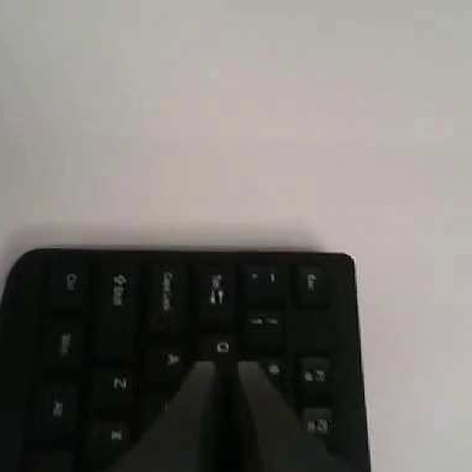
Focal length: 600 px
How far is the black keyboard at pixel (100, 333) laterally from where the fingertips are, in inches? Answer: 1.7 left
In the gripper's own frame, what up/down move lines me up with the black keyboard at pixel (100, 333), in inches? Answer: 1.1 down
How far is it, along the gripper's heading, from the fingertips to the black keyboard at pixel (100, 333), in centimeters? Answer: 10.3
